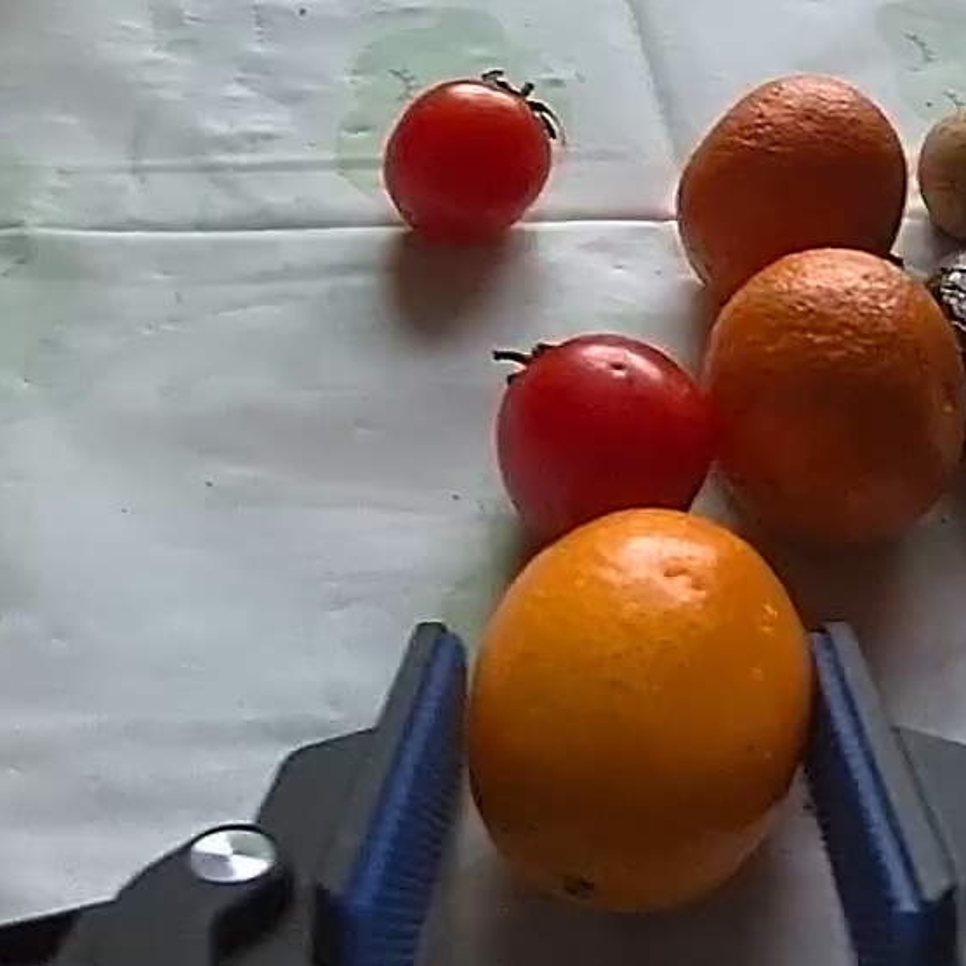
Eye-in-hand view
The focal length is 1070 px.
1. Which way should someone move the orange at 640,673 so it appears centred left-to-right in the photo, with the camera unchanged?
Left.
2. Robot gripper fingers open to 8 cm: is the orange at 640,673 too wide to fit between them? Reply YES or NO.
NO.
3. What 3D move in camera directions (left/right, up/down, forward/back) takes the orange at 640,673 to the position of the tomato at 602,430?
Left: 0.4 cm, up: 2.2 cm, forward: 3.1 cm.
